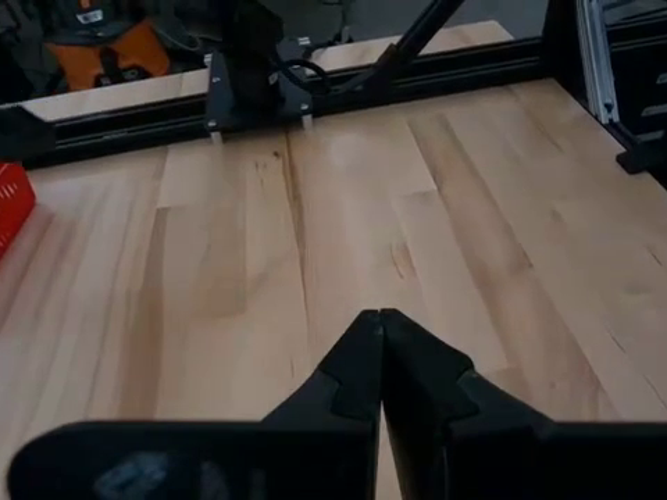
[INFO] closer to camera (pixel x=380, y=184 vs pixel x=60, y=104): pixel x=380, y=184
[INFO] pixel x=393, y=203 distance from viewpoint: 42.4 cm
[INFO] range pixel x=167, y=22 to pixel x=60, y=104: 193.4 cm
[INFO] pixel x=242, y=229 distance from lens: 42.6 cm
